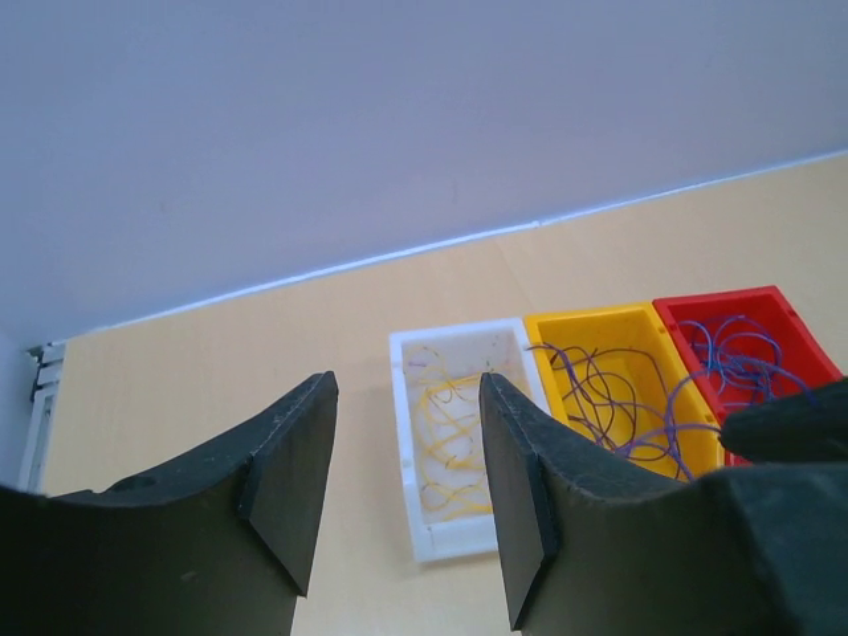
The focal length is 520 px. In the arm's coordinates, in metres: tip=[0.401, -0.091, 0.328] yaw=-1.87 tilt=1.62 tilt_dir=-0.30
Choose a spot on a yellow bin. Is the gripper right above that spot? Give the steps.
Yellow bin: pixel (619, 334)
Going straight down, the gripper lands at: (439, 627)
Gap right in the picture ≈ 0.174 m
Gap up in the picture ≈ 0.230 m
Picture right, in the arm's axes = (cos(yaw), sin(yaw)) = (cos(-1.87), sin(-1.87)) = (-0.295, -0.956)
Picture up, in the arm's axes = (-sin(yaw), cos(yaw)) = (0.956, -0.295)
Move = gap right × picture right + gap up × picture up = 0.174 × (-0.295, -0.956) + 0.230 × (0.956, -0.295) = (0.169, -0.234) m
New position = tip + move = (0.401, -0.091) + (0.169, -0.234) = (0.570, -0.325) m
Length of the move = √(0.169² + (-0.234)²) = 0.289 m
Lined up (within 0.02 m)? 0.289 ≥ 0.02, so no
